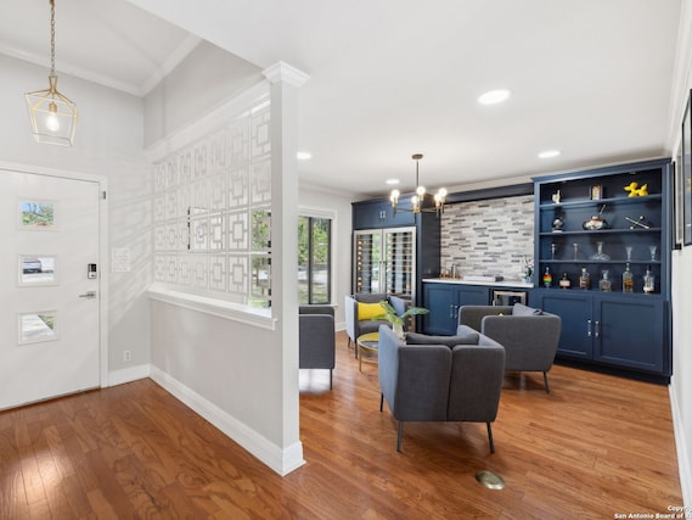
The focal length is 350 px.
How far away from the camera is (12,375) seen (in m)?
2.81

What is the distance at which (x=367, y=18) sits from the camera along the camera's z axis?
1749 mm

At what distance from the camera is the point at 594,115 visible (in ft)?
9.66

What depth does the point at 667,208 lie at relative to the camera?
384cm

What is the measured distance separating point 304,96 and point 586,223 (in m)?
3.88

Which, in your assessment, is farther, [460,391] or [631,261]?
[631,261]

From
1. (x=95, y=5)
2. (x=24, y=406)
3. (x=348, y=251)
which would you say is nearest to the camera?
(x=95, y=5)

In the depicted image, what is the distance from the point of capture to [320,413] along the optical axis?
2.92 m

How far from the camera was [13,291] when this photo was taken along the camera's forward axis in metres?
2.81

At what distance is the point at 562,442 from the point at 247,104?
10.7 ft

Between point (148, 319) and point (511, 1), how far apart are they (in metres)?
3.94

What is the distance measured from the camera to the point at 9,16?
7.86ft

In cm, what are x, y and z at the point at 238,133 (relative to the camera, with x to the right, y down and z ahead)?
(-80, -94, 257)

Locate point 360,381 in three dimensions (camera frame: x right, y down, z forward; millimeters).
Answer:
(143, 1276, 3681)

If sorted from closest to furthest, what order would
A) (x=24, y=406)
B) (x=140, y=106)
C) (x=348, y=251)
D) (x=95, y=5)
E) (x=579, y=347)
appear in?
1. (x=95, y=5)
2. (x=24, y=406)
3. (x=140, y=106)
4. (x=579, y=347)
5. (x=348, y=251)

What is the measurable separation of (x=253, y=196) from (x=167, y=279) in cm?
168

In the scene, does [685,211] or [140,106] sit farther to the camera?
[140,106]

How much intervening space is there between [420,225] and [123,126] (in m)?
4.18

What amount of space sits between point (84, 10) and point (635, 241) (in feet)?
19.2

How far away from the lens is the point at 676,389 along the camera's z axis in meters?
2.90

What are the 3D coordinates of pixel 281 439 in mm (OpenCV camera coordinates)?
(-398, 1088, 2112)

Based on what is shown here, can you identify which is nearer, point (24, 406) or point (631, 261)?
point (24, 406)

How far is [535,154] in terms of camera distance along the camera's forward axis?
158 inches
